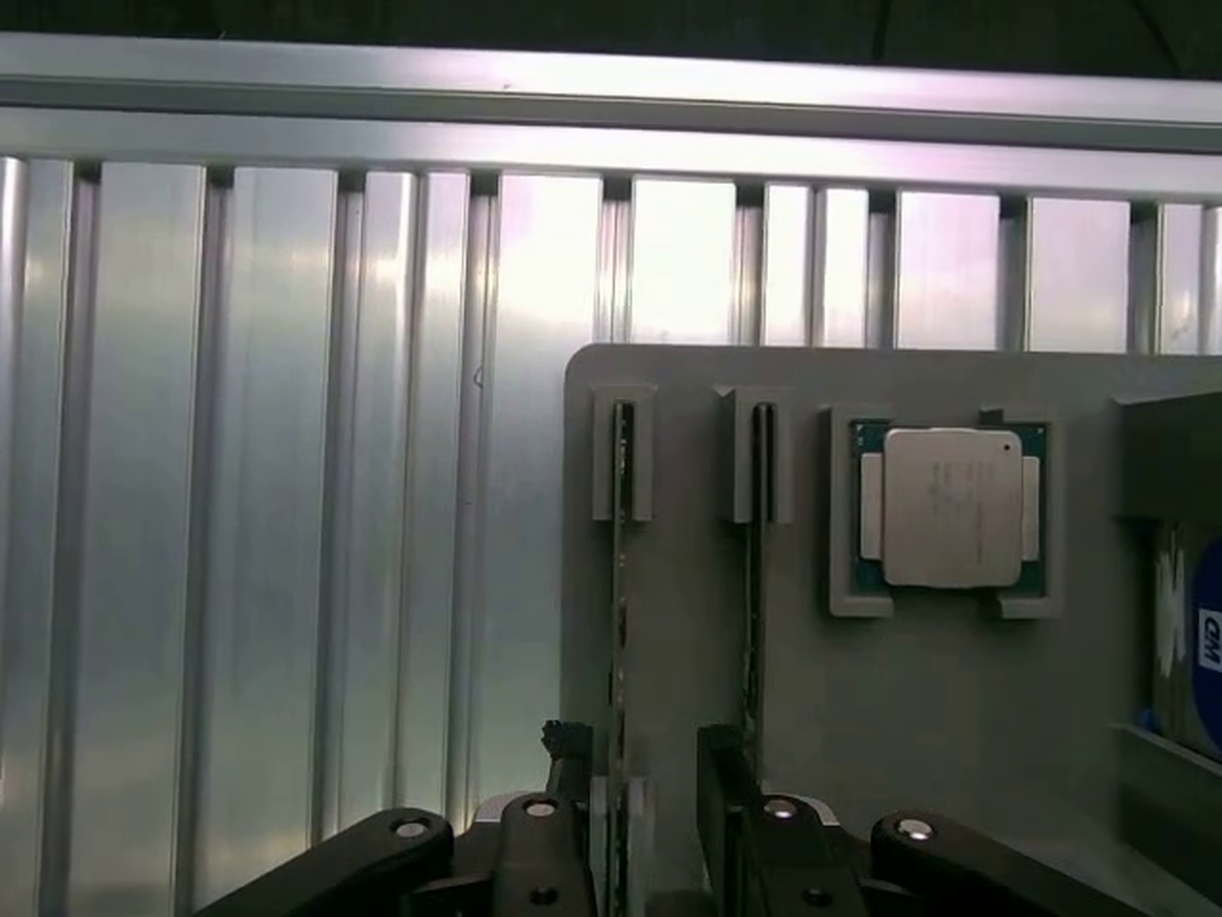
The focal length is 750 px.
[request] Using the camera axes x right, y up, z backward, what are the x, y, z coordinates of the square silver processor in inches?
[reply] (3.6, -0.4, -7.9)
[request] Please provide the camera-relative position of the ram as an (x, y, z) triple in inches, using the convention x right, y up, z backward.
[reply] (0.1, -1.1, -7.9)
